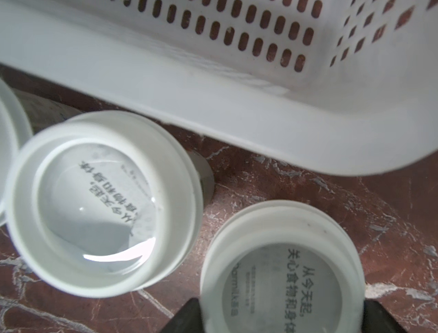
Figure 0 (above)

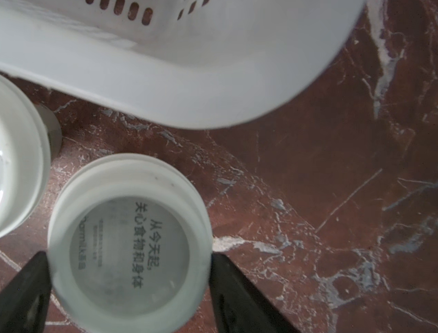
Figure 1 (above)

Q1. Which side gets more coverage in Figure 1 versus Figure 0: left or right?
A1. right

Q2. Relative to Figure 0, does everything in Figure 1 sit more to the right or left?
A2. left

